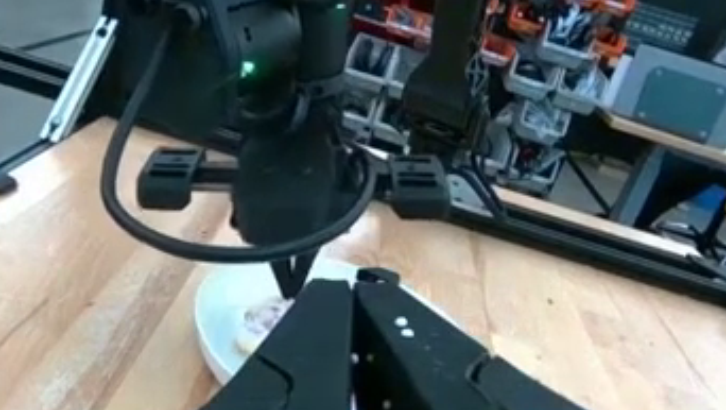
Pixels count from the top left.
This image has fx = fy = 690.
> I want to know how far point (41, 262) is from the camera.
Options: 32.5 inches | 17.2 inches | 9.2 inches | 4.9 inches
17.2 inches
> What's the spatial distance between point (41, 262) and point (578, 381)?
Options: 21.9 inches | 10.9 inches | 15.4 inches | 31.1 inches
15.4 inches
> Which is closest to the camera between point (245, 379) and point (408, 238)?
Options: point (245, 379) | point (408, 238)
point (245, 379)
> What's the z-distance of point (690, 103) from the camera?
Options: 40.9 inches | 84.4 inches
84.4 inches
> Point (616, 128) — depth?
Options: 84.4 inches | 139.6 inches
84.4 inches
